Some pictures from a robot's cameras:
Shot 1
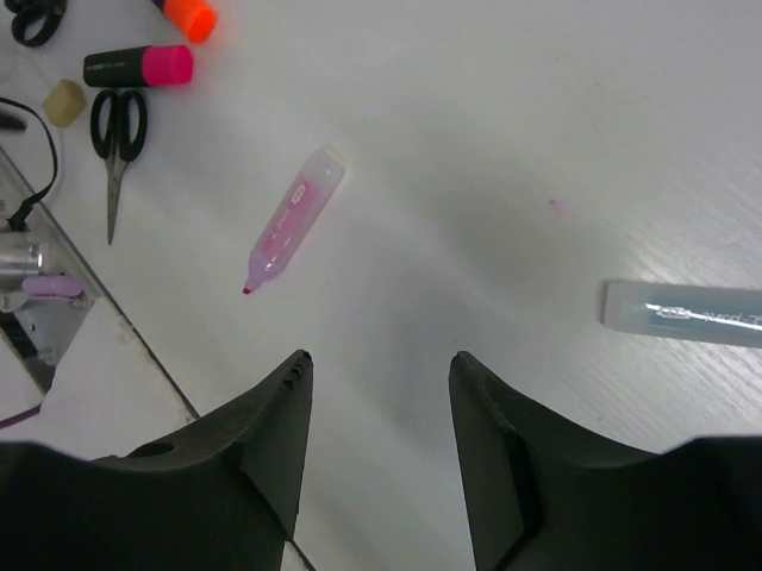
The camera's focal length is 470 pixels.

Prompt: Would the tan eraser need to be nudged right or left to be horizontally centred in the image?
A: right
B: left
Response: A

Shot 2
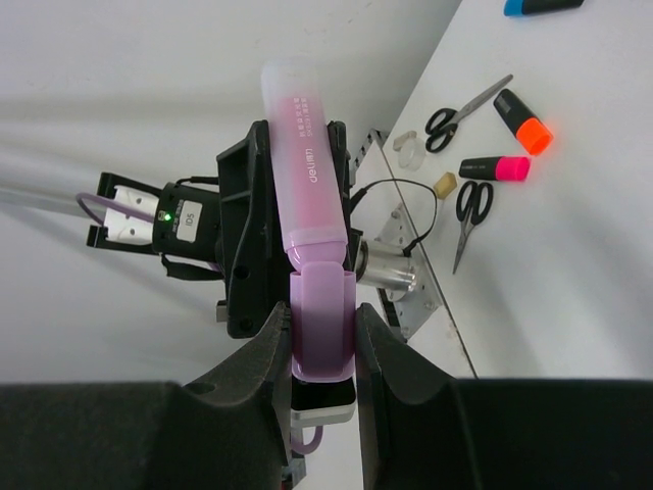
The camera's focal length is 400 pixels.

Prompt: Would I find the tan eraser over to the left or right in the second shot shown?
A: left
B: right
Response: B

